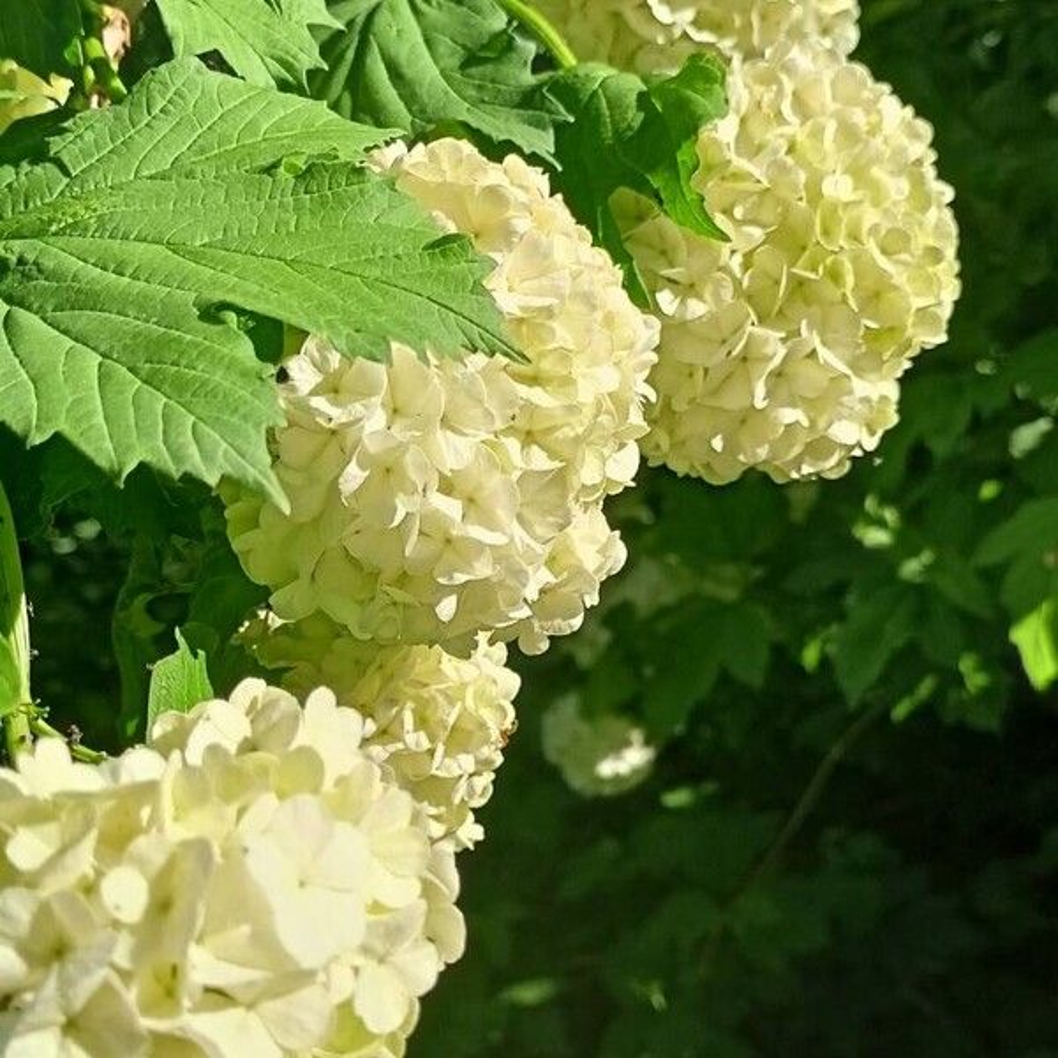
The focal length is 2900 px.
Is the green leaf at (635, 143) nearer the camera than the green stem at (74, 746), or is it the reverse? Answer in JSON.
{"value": "green stem"}
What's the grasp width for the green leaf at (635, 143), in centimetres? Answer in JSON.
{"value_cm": 4.1}
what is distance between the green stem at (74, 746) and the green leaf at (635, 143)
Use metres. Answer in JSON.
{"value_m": 0.172}
